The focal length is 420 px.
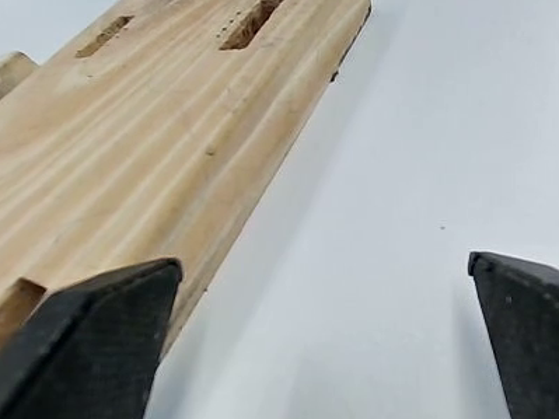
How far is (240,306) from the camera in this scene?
140 millimetres

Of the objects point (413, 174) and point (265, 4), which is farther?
point (265, 4)

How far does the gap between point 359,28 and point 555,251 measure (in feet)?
0.506

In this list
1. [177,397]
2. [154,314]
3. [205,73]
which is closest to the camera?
[154,314]

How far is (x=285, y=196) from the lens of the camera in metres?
0.164

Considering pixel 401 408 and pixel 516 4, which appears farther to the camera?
pixel 516 4

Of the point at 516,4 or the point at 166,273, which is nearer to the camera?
the point at 166,273

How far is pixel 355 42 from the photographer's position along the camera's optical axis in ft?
0.709

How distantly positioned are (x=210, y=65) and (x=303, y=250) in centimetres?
8.9

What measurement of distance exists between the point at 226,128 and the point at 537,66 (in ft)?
0.412

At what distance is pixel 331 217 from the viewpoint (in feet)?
0.491

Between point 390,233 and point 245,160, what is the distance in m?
0.059

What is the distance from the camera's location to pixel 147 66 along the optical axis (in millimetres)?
198

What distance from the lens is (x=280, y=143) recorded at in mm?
173

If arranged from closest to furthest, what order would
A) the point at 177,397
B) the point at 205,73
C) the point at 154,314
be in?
the point at 154,314, the point at 177,397, the point at 205,73

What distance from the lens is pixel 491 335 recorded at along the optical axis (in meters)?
0.083

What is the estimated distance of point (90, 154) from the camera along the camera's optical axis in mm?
165

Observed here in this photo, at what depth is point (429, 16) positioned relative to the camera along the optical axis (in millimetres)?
211

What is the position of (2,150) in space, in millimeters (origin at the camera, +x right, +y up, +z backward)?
(-112, 24, -193)

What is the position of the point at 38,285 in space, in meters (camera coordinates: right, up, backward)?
(-0.066, -0.021, -0.128)

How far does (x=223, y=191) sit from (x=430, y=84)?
0.331 feet

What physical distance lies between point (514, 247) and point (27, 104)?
21.9 centimetres

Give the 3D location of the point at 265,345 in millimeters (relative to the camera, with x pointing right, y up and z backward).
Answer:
(-4, -41, -128)
